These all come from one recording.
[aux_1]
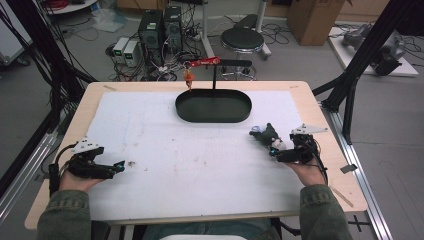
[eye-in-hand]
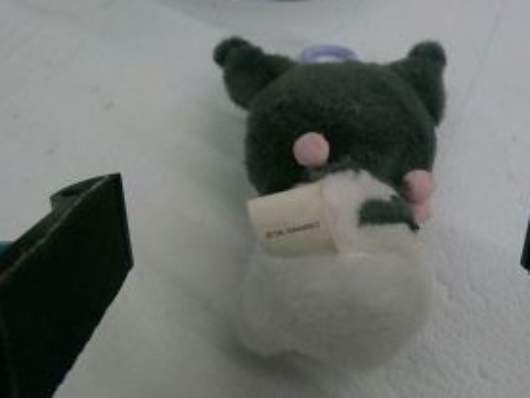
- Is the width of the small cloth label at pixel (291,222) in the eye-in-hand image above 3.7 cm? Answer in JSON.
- {"estimate": false}
